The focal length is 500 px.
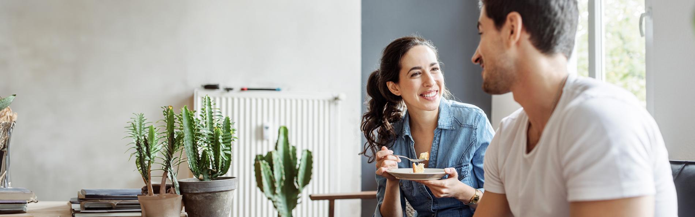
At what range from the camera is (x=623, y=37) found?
2562 millimetres

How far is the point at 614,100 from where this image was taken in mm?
822

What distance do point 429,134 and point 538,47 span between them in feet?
3.06

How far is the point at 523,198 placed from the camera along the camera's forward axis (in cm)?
103

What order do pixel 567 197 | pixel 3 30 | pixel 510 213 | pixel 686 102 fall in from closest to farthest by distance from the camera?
pixel 567 197 < pixel 510 213 < pixel 686 102 < pixel 3 30

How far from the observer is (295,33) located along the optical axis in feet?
10.4

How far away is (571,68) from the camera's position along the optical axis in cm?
288

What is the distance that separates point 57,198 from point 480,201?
2.55 meters

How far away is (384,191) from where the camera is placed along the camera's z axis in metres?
1.86

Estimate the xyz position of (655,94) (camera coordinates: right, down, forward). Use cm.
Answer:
(125, -6, 203)

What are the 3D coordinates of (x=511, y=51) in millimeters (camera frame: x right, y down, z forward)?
(315, -110, 961)

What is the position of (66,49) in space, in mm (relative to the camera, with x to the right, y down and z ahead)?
(-1614, -340, 2877)

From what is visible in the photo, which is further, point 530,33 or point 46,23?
point 46,23

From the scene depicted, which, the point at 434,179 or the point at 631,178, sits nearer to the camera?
the point at 631,178

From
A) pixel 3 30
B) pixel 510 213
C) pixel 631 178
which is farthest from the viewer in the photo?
pixel 3 30

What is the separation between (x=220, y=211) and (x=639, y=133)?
966mm

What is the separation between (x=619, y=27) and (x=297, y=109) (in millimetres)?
1838

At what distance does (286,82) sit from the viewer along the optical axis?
315cm

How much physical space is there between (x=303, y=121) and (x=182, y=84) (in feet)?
2.48

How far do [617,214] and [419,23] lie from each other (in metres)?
2.71

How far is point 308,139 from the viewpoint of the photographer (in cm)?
312

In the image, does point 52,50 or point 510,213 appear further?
point 52,50

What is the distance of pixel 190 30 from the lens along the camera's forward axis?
3.03 metres
